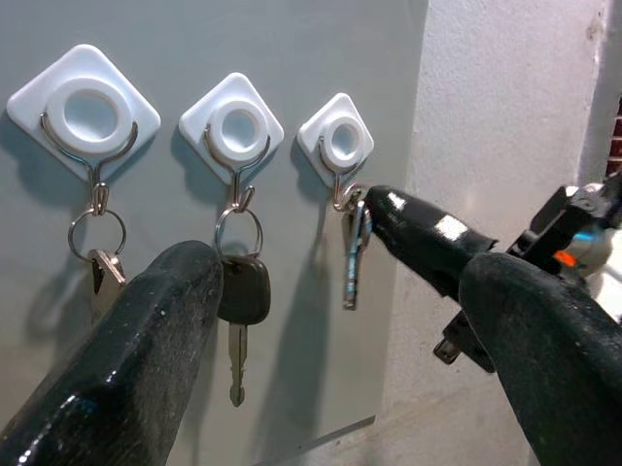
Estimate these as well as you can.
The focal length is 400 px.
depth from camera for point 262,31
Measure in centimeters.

Somewhere near 18.3 cm.

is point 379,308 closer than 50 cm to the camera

yes

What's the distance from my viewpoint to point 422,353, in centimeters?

31.5 cm from the camera.

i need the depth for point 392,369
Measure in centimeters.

Around 29.7 cm.

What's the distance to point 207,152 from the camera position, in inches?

Approximately 7.0 in.

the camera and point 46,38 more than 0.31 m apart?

no

